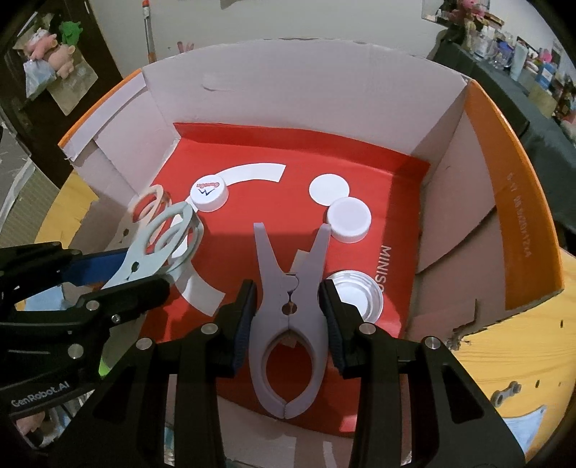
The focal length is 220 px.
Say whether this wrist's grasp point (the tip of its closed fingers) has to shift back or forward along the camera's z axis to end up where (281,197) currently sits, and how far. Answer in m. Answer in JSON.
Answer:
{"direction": "forward", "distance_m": 0.045}

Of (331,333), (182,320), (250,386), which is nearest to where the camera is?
(331,333)

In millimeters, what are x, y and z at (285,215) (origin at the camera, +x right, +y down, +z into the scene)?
(-1, -11, 167)

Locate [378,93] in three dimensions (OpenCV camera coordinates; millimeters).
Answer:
(61, -90, 117)

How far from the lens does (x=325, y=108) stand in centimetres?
14.5

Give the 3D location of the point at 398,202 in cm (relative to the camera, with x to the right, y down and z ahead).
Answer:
(8.9, -2.2, 15.9)

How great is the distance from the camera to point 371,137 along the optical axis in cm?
15.1

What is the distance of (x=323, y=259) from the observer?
0.12 meters

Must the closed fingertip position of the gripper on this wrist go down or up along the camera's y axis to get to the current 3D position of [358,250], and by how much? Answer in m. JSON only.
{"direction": "up", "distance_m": 0.023}

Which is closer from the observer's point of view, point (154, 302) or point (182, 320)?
point (154, 302)

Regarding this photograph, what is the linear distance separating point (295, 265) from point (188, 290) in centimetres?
7.7

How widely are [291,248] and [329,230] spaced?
0.105 ft

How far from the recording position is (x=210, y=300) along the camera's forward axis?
0.451 feet

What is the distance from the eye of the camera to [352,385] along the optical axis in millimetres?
101

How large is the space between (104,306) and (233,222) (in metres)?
0.11

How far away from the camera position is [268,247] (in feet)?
0.41

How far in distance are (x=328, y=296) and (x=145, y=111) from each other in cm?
23.4

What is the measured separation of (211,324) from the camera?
7.8 cm

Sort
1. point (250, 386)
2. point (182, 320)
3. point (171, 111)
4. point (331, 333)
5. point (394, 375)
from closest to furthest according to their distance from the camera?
1. point (394, 375)
2. point (331, 333)
3. point (250, 386)
4. point (182, 320)
5. point (171, 111)

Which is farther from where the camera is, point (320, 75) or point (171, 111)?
point (171, 111)

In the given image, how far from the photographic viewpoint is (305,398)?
7.7cm

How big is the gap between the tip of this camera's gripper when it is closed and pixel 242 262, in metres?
0.04

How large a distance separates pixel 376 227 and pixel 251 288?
99mm

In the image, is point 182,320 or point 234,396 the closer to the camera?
point 234,396

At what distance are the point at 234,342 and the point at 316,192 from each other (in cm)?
13.0

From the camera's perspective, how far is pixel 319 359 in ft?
0.27

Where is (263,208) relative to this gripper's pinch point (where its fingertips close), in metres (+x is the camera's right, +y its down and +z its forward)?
(-0.019, -0.052, 0.042)
